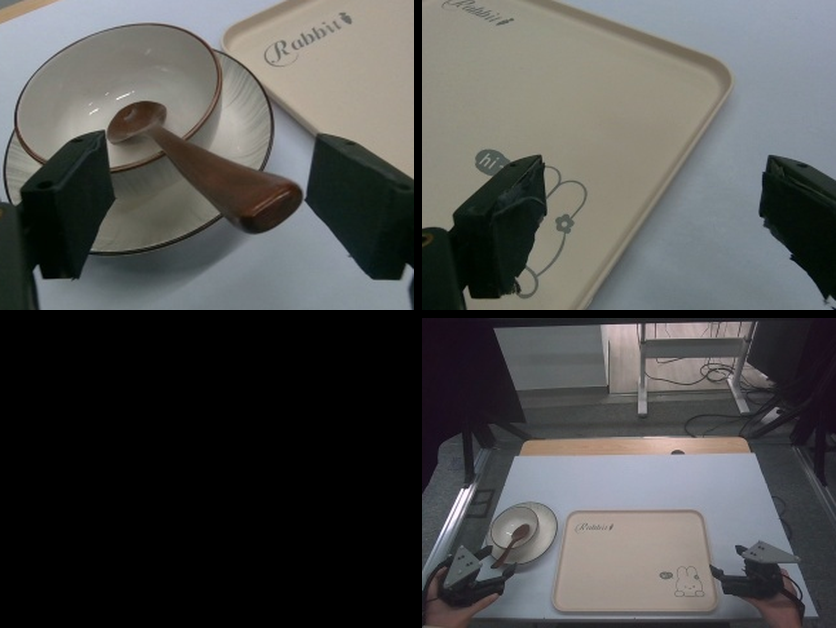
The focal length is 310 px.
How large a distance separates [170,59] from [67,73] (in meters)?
0.067

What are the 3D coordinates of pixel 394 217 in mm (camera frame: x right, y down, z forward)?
(46, 16, 77)

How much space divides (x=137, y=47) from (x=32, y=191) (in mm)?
154

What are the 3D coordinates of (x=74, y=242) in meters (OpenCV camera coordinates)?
(-0.035, 0.023, 0.078)

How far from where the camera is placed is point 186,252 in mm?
181

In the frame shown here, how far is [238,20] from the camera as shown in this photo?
0.963 ft

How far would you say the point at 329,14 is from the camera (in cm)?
30.5

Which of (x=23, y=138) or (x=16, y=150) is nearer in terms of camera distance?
(x=23, y=138)

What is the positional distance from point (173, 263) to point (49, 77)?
0.137 meters

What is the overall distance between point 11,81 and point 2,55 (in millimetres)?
56

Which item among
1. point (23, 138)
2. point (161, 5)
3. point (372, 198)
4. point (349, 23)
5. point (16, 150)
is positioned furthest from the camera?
point (161, 5)

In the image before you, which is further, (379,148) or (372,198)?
(379,148)

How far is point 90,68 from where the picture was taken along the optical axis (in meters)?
0.201

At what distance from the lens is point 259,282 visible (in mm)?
169

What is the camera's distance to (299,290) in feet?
0.540

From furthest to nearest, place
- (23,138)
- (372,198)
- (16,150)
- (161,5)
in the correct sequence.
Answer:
(161,5) > (16,150) > (23,138) > (372,198)

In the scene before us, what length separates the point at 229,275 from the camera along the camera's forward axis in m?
0.172

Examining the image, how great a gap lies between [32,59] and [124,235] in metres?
0.245

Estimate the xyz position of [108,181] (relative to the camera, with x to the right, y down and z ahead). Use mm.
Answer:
(-34, 9, 103)

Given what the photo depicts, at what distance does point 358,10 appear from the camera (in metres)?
0.305

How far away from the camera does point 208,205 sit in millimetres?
185

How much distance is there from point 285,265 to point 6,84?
30.4 cm

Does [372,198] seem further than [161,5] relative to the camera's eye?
No
